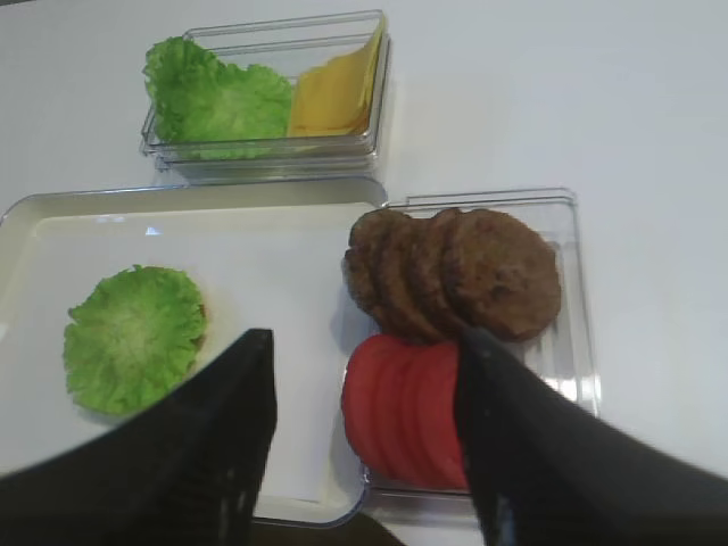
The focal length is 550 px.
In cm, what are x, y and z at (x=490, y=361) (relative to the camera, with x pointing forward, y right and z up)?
(10.1, 2.2, -1.9)

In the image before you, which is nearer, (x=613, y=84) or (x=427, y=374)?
(x=427, y=374)

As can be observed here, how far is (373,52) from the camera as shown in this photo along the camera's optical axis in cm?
44.7

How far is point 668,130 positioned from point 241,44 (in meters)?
0.380

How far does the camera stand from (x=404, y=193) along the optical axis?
0.460 meters

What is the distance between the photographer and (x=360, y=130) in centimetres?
43.9

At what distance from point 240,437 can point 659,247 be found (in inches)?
14.76

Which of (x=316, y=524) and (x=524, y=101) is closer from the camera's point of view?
(x=316, y=524)

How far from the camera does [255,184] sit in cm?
46.8

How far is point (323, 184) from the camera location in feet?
1.501

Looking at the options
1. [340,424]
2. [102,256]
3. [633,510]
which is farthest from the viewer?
[102,256]

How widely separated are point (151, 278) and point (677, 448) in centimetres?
38.3

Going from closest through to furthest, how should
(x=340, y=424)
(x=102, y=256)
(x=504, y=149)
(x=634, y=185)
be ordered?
(x=340, y=424)
(x=634, y=185)
(x=504, y=149)
(x=102, y=256)

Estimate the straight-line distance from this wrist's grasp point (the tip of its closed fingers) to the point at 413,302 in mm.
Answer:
223

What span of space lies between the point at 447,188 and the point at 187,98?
9.48 inches

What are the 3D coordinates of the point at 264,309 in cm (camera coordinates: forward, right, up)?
(43.5, -8.1, -4.2)

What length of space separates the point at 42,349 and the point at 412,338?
0.319 metres

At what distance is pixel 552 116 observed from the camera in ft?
1.527

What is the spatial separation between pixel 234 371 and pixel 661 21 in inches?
20.97

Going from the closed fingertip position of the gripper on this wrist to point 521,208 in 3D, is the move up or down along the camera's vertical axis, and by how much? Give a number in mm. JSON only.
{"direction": "up", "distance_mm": 62}

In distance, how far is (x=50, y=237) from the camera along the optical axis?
523mm

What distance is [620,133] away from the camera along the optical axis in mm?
443

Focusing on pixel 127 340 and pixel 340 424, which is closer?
pixel 340 424

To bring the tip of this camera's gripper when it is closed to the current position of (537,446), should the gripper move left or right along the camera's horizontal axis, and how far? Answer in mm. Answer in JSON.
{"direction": "right", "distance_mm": 22}

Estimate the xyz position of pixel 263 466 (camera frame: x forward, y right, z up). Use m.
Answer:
(0.111, -0.021, -0.042)

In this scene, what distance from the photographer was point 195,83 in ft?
1.642

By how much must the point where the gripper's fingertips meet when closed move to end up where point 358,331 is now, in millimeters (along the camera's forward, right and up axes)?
(285, -6, -31)
